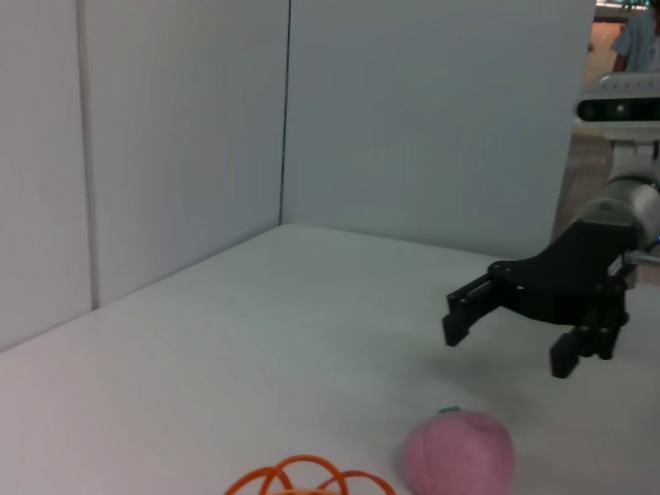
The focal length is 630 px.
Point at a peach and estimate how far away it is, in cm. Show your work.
Position in the image: (458, 454)
Edge pixels: (402, 451), (514, 451)
Size in the image = 514 - 402 = 112 px
Physical size ≈ 6.7 cm
Distance = focal length × physical size / size in the image = 630 × 6.7 / 112 = 37.7 cm
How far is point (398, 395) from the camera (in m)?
0.512
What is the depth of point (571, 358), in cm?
38.8
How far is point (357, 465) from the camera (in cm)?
42.3
